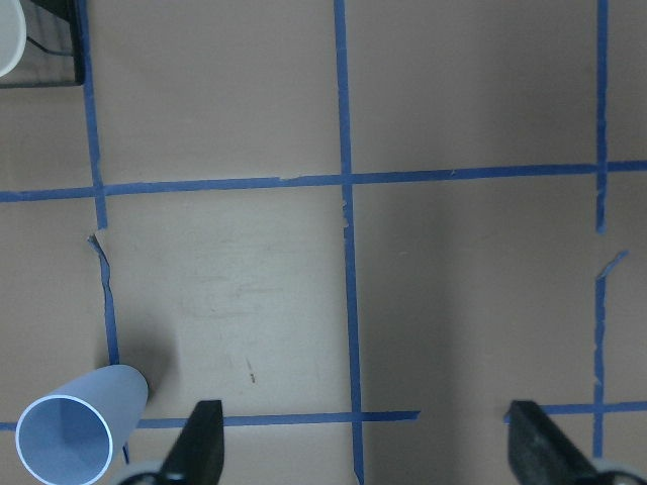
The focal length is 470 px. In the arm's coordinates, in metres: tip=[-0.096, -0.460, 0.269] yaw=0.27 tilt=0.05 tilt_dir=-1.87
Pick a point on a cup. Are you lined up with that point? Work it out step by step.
Cup: at (71, 431)
Spot straight below the gripper: (347, 262)
Offset right in the picture ≈ -0.233 m
Offset up in the picture ≈ -0.132 m
Picture right, in the arm's axes = (cos(yaw), sin(yaw)) = (cos(0.27), sin(0.27)) = (0.964, 0.267)
Picture up, in the arm's axes = (-sin(yaw), cos(yaw)) = (-0.267, 0.964)
Move = offset right * picture right + offset up * picture up = -0.233 * (0.964, 0.267) + (-0.132) * (-0.267, 0.964) = (-0.189, -0.189) m
Goal = tip + move = (-0.096, -0.460) + (-0.189, -0.189) = (-0.285, -0.649) m
Length of the move = sqrt((-0.189)^2 + (-0.189)^2) = 0.267 m
Lined up (within 0.02 m)? 0.267 >= 0.02, so no
